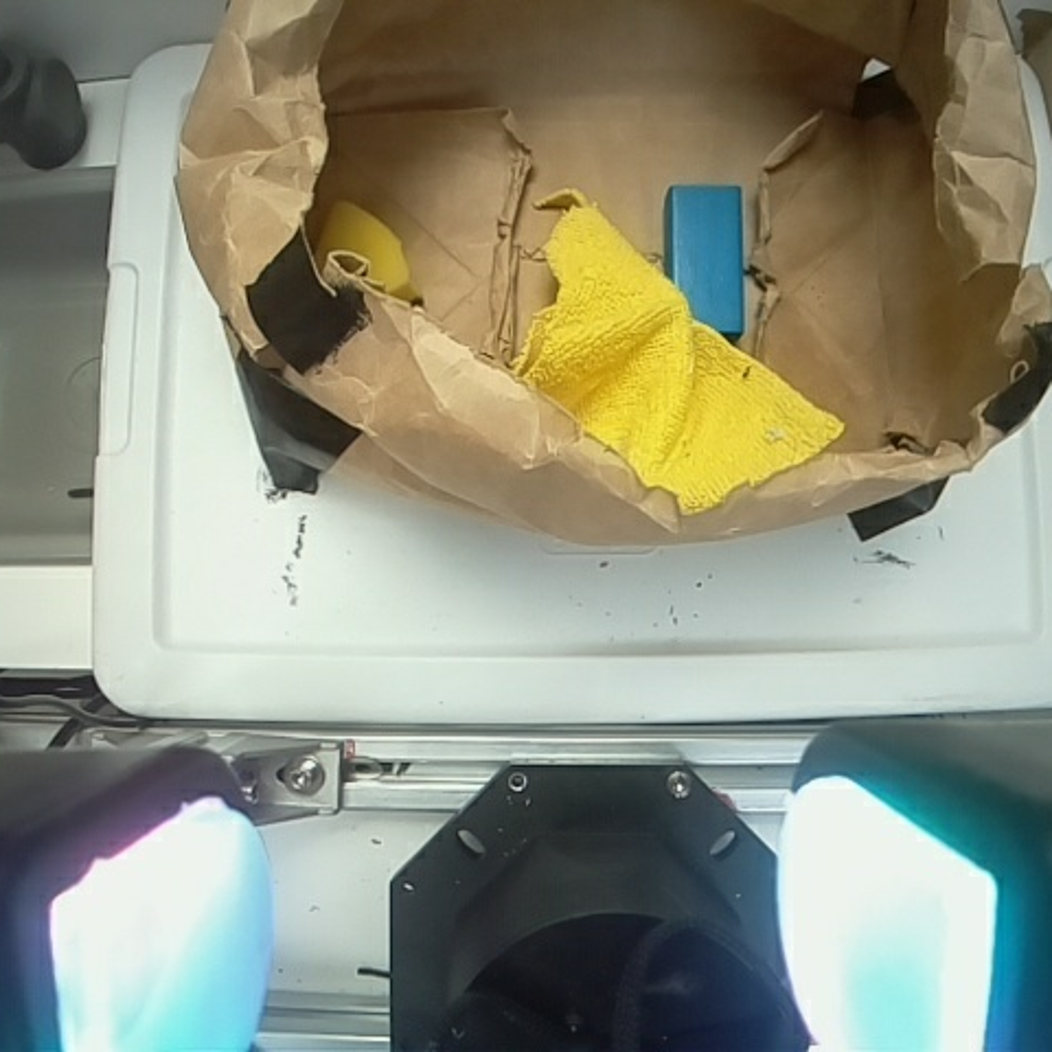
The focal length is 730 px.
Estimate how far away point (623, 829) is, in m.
0.26
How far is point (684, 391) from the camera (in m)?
0.26
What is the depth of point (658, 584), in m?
0.29
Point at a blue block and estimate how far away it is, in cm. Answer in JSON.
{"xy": [706, 255], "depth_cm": 28.4}
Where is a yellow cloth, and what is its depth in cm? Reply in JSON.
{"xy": [660, 371], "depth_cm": 25.8}
